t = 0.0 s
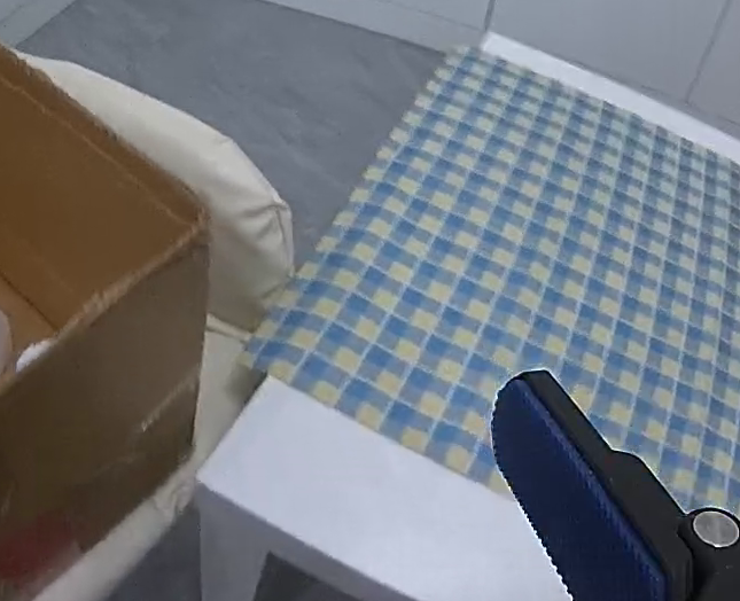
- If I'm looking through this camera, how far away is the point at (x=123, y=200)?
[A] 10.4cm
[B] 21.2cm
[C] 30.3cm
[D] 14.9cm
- [C]
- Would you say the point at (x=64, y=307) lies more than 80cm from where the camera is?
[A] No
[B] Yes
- [A]
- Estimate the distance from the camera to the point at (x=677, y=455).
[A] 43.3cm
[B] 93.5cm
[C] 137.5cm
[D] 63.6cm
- [A]
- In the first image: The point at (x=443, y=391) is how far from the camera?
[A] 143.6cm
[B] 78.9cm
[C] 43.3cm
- [C]
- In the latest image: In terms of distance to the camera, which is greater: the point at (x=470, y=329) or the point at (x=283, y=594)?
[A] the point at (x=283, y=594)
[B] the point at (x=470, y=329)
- [A]
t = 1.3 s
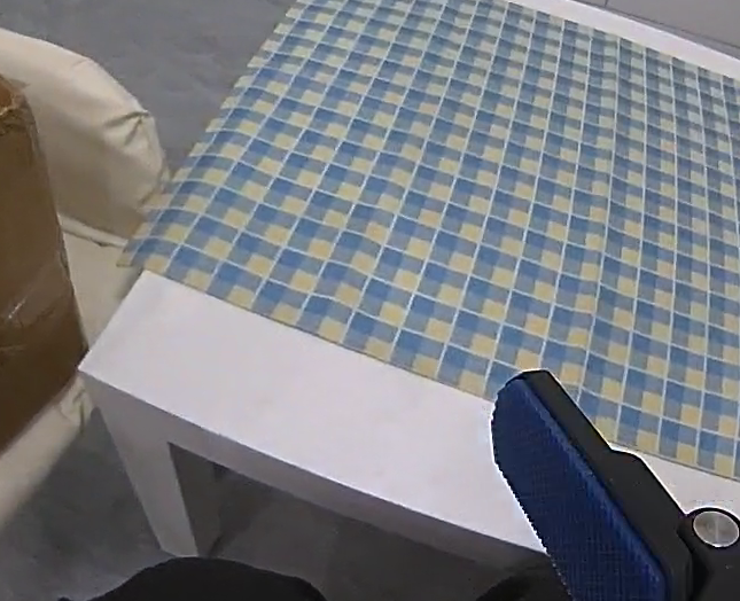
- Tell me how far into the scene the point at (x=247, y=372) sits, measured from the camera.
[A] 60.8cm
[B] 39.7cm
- [B]
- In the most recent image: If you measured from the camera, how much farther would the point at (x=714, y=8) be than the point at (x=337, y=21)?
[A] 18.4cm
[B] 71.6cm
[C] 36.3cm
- [B]
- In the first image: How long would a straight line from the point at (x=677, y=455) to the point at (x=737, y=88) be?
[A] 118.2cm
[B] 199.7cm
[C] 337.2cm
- [A]
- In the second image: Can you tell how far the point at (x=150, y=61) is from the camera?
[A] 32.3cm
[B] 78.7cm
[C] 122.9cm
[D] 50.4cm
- [C]
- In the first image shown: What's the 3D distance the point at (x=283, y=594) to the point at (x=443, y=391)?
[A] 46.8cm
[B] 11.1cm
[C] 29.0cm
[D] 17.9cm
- [A]
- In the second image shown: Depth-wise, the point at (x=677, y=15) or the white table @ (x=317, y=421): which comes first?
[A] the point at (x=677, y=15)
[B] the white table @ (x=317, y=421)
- [B]
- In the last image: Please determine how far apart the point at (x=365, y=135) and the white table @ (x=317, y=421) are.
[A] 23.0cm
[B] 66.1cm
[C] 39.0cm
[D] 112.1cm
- [A]
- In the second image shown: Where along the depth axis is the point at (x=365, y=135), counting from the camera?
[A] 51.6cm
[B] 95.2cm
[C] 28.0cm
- [A]
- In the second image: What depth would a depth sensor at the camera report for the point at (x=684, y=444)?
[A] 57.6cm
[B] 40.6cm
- [B]
